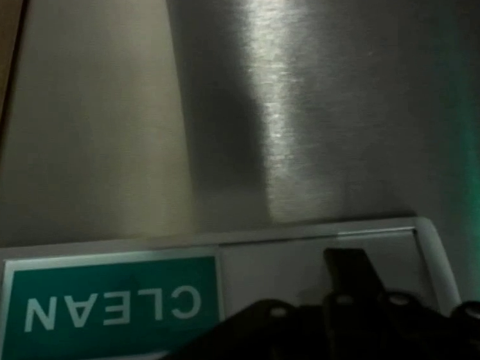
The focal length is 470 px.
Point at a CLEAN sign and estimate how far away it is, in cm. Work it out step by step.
Pixel: (184, 274)
Edge pixels: (0, 315), (219, 300)
Apparent span = √((219 − 0)² + (315 − 300)²) = 220 px
Actual span ≈ 7.8 cm
Depth = focal length × actual span / apparent span = 470 × 7.8 / 220 = 16.7 cm
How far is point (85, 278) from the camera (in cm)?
17.7
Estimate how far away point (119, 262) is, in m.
0.180
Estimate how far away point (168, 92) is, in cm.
22.9
